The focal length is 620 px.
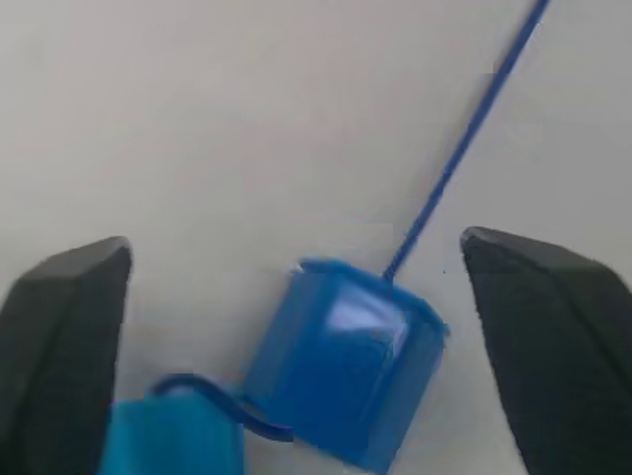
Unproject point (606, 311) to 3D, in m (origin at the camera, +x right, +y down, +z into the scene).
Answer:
(0.032, 0.008, 0.073)

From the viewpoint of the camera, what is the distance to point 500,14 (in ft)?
0.450

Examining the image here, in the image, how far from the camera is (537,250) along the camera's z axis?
0.287ft

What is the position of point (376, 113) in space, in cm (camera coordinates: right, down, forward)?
(1.3, -2.7, 13.4)

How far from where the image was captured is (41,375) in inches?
2.43

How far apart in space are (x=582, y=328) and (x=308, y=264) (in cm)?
5.7

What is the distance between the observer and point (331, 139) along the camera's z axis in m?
0.134

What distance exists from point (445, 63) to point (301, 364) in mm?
73

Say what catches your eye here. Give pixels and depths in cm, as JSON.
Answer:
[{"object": "darker blue block", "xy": [353, 360], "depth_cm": 10.7}]

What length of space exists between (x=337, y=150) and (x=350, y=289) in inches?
1.45

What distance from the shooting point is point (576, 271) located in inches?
3.11

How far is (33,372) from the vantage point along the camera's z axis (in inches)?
2.40

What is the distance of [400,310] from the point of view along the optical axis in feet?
0.358

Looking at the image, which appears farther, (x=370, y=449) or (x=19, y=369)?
(x=370, y=449)

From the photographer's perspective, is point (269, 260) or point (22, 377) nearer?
point (22, 377)

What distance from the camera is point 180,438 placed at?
0.345 ft
